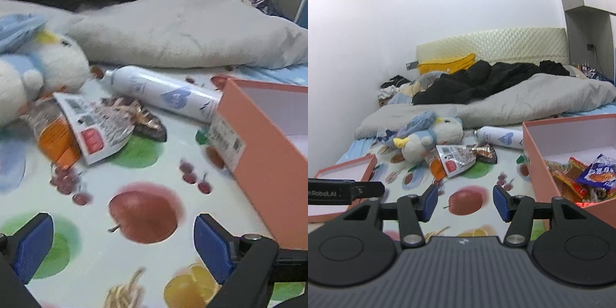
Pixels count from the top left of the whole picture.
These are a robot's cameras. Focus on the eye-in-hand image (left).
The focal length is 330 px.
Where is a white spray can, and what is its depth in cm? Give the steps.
Pixel: (160, 94)
Endpoints: (154, 107), (165, 73)
Span in the image = sqrt((165 - 154)^2 + (107 - 73)^2) = 36 px
Real span: about 6.4 cm
Depth = focal length * real span / span in the image = 330 * 6.4 / 36 = 58.7 cm
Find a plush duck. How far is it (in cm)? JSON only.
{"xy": [19, 78], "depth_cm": 42.4}
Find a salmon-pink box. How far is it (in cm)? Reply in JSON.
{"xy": [271, 154], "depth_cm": 40.0}
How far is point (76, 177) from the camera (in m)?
0.422
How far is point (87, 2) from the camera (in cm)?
71.7
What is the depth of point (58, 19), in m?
0.625
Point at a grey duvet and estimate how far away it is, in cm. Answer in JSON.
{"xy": [169, 34], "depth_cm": 71.3}
